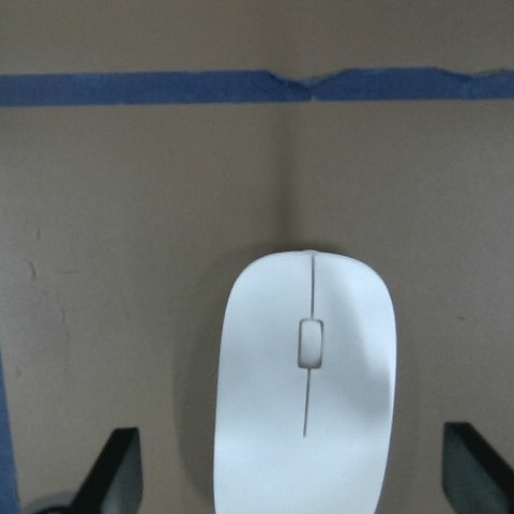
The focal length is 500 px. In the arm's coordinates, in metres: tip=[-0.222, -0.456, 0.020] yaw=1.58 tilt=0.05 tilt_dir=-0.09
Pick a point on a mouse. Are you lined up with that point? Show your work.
Mouse: pixel (307, 356)
Spot straight below the gripper: (286, 419)
Error right in the picture: about 0.007 m
Error up in the picture: about 0.023 m
Picture right, in the arm's axes = (cos(yaw), sin(yaw)) = (cos(1.58), sin(1.58)) = (-0.009, 1.000)
Picture up, in the arm's axes = (-sin(yaw), cos(yaw)) = (-1.000, -0.009)
Move = error right * picture right + error up * picture up = 0.007 * (-0.009, 1.000) + 0.023 * (-1.000, -0.009) = (-0.023, 0.007) m
New position = tip + move = (-0.222, -0.456) + (-0.023, 0.007) = (-0.245, -0.449) m
Length of the move = sqrt((-0.023)^2 + 0.007^2) = 0.024 m
Lined up (within 0.02 m)? 0.024 >= 0.02, so no
